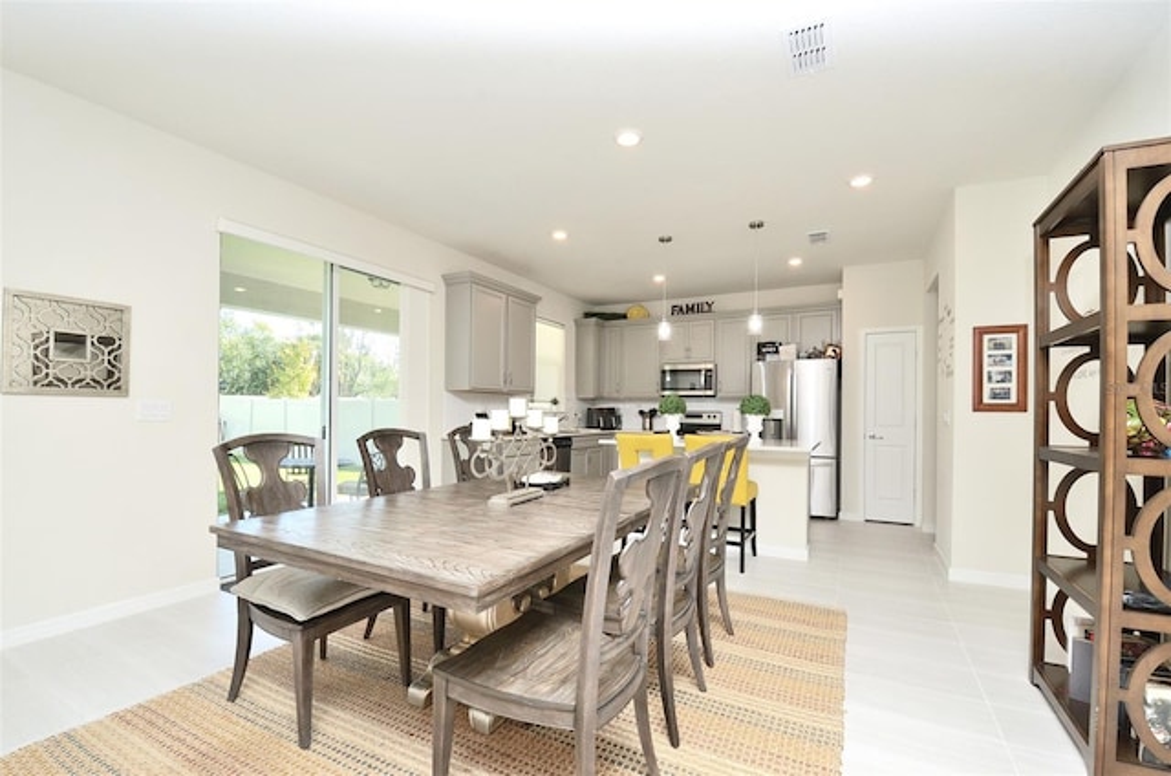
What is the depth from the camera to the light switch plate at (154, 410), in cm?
292.0
